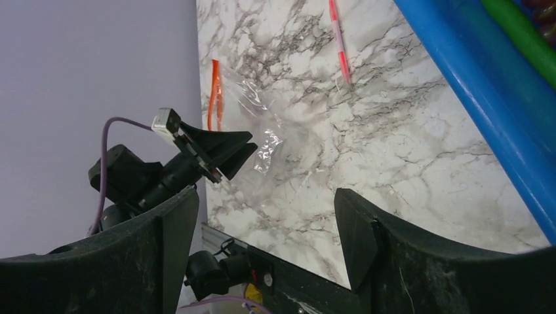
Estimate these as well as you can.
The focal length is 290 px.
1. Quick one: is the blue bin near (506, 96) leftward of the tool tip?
Nope.
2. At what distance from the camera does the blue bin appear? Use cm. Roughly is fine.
16
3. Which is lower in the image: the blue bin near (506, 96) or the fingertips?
The fingertips.
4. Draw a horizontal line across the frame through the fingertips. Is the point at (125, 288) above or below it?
Below.
